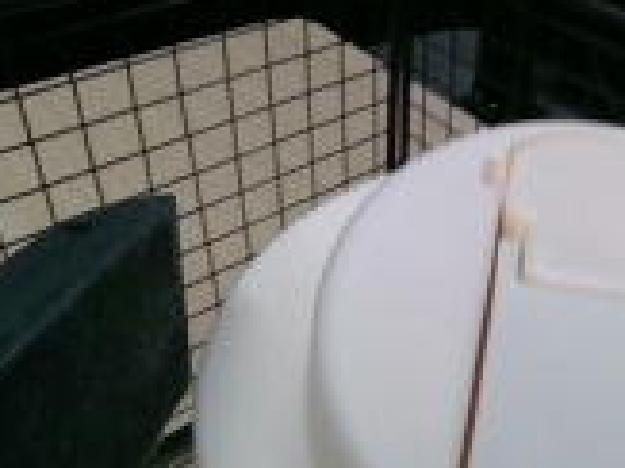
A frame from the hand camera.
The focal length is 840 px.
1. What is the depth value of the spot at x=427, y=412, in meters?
0.076 m.
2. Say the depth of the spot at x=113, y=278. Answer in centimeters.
8.0 cm.
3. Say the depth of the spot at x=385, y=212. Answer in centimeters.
10.0 cm.
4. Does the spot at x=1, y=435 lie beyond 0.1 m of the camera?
No.
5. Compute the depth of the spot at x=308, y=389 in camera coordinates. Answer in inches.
3.4 in.
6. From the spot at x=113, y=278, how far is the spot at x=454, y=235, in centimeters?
3.6 cm.
